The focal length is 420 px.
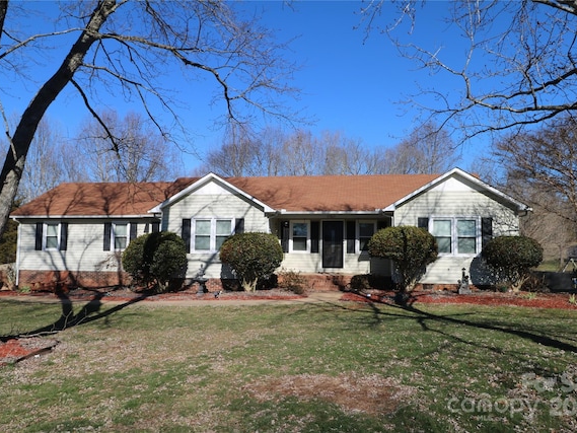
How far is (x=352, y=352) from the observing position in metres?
7.01

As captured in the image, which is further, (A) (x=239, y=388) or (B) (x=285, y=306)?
(B) (x=285, y=306)

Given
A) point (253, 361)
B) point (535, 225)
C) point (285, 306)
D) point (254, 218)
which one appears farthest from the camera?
point (535, 225)

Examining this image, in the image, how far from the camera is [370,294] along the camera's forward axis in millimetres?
14320

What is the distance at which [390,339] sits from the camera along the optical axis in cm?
793

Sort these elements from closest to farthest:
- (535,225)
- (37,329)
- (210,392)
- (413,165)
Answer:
(210,392) → (37,329) → (535,225) → (413,165)

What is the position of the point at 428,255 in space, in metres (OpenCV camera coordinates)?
(4.83, 1.33, 14.23)

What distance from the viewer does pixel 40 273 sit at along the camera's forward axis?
18988 millimetres

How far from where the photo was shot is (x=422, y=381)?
18.0ft

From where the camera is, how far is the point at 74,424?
14.6ft

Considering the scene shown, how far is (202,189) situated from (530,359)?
13340 millimetres

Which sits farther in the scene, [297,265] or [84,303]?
[297,265]

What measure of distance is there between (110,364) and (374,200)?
43.3 ft

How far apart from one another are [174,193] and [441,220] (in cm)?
1211

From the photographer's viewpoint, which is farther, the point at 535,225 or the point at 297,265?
the point at 535,225

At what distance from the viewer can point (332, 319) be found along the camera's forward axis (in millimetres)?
10165

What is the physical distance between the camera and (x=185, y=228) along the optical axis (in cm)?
1694

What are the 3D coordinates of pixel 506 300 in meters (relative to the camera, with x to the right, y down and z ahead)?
(6.84, 2.64, 12.85)

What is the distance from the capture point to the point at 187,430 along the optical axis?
4247 millimetres

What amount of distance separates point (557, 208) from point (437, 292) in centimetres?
765

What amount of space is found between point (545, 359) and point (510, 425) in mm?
2763

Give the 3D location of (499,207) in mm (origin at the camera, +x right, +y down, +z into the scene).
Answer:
(7765, -336, 15087)

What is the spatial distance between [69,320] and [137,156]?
4.52 metres
